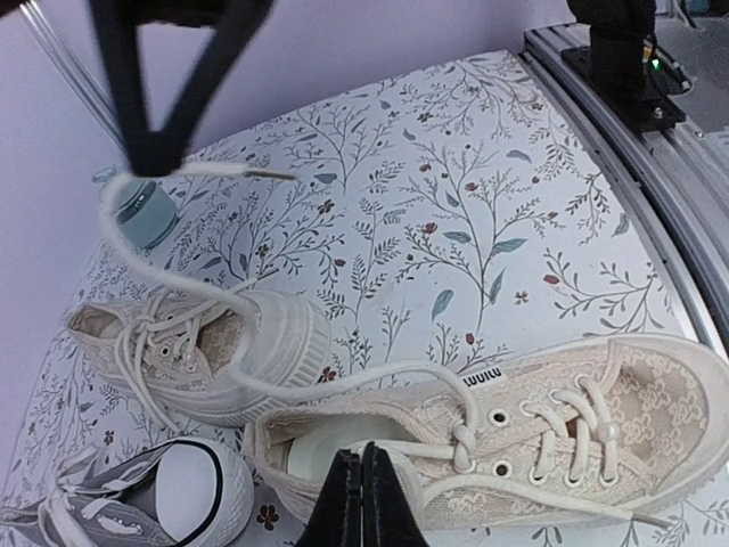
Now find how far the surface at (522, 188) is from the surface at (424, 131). 15 cm
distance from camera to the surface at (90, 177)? 57 cm
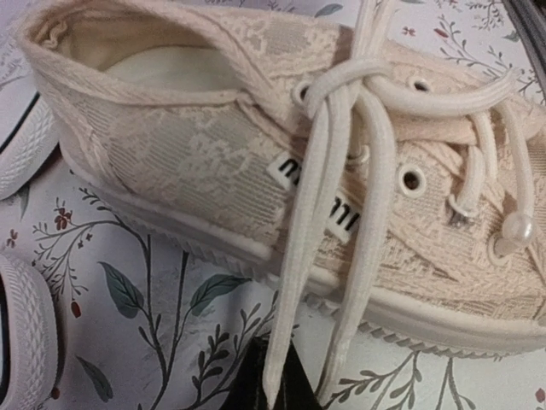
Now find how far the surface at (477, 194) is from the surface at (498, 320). 3 cm
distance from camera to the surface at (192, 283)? 11 cm
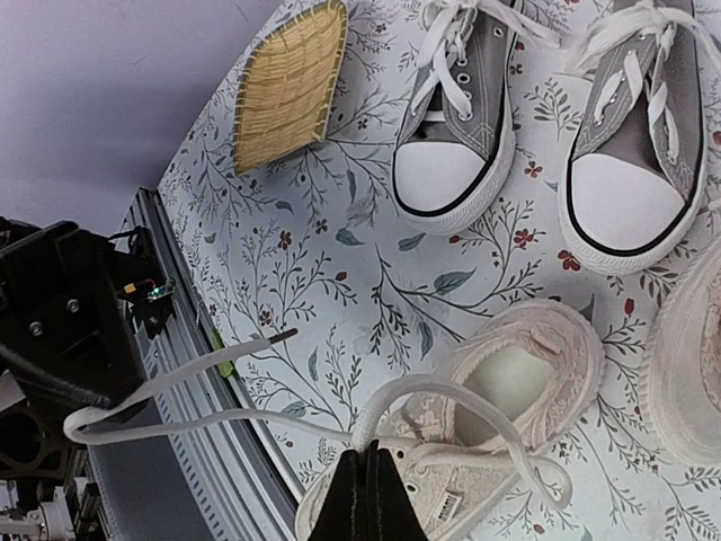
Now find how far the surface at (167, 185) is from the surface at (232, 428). 41 cm
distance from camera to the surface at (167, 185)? 56 cm
